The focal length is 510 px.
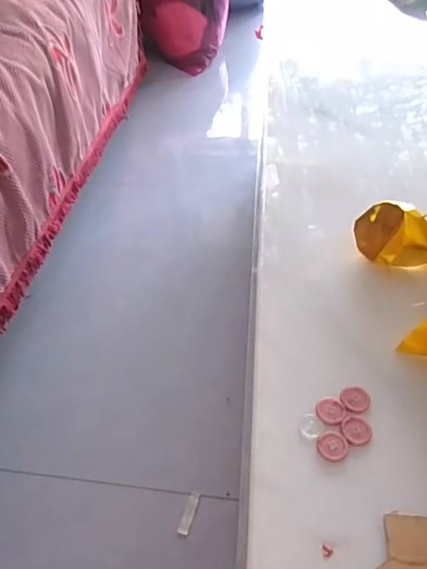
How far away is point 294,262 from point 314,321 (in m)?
0.079

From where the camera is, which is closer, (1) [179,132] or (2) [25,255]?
(2) [25,255]

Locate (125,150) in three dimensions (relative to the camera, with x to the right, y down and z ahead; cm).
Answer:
(-27.9, -42.4, 162.4)

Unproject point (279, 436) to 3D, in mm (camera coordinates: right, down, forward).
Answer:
(56, 127, 430)

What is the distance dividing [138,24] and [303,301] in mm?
1369

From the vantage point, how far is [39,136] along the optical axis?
0.971 meters

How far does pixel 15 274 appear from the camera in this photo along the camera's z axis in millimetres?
900

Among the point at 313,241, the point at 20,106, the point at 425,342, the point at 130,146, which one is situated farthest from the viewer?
the point at 130,146

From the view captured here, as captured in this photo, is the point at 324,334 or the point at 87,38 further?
the point at 87,38

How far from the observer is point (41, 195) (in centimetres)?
98.4

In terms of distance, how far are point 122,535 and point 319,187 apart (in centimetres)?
59.4

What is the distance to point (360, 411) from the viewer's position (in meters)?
0.449

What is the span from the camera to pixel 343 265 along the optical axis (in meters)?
0.554

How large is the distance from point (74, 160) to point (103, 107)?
0.898ft

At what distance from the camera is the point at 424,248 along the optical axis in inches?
21.23

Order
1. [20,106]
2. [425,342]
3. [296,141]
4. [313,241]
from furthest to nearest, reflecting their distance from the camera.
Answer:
[20,106]
[296,141]
[313,241]
[425,342]

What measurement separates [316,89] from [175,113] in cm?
102.3

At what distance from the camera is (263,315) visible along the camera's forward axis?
51.0 centimetres

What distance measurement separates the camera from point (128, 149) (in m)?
1.630

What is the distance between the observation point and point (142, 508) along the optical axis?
0.797 meters

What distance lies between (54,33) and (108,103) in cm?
32.8

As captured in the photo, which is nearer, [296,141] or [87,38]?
[296,141]

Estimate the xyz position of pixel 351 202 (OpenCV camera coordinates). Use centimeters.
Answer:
(16.9, -10.0, 63.9)
